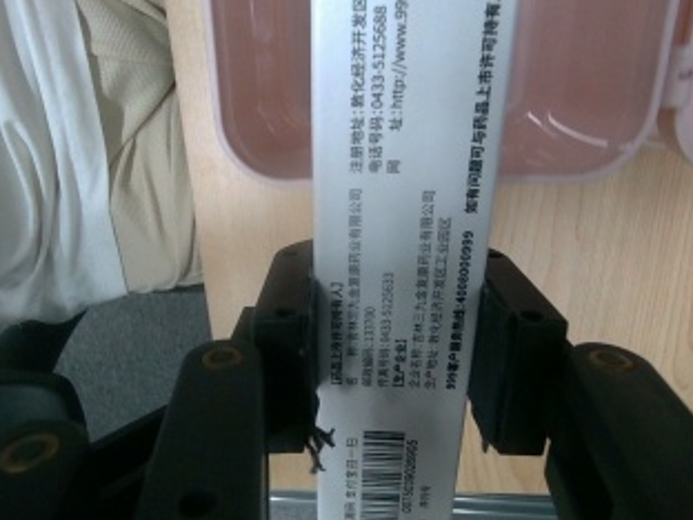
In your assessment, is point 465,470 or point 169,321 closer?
point 465,470

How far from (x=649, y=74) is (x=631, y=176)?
0.500 feet

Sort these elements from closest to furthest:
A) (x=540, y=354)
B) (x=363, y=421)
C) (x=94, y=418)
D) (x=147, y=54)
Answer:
(x=540, y=354), (x=363, y=421), (x=147, y=54), (x=94, y=418)

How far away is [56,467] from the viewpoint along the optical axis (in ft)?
0.174

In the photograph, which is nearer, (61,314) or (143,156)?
(143,156)

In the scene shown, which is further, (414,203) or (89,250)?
(89,250)

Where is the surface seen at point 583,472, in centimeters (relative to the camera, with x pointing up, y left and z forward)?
(-3.0, -3.3, 6.8)

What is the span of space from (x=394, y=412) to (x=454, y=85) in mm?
62

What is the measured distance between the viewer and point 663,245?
31.9cm

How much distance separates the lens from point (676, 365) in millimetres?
353

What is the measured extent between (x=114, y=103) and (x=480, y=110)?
0.326 m

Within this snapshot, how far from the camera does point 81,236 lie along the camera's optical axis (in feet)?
1.192

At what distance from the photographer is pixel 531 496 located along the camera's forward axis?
40.6 cm

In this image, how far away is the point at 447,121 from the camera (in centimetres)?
7.7

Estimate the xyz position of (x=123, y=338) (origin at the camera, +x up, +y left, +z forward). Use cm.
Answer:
(-17.8, 50.4, 107.5)

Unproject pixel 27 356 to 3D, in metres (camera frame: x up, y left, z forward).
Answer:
(-0.095, 0.312, 0.463)

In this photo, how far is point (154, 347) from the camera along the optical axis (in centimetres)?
108.1

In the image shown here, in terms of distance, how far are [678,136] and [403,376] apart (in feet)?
0.508

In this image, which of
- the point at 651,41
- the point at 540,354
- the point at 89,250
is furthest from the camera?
the point at 89,250

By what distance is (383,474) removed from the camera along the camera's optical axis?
0.105 meters

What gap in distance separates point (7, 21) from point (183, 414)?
0.327m

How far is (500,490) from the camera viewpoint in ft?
1.335

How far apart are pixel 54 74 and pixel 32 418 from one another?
0.887ft
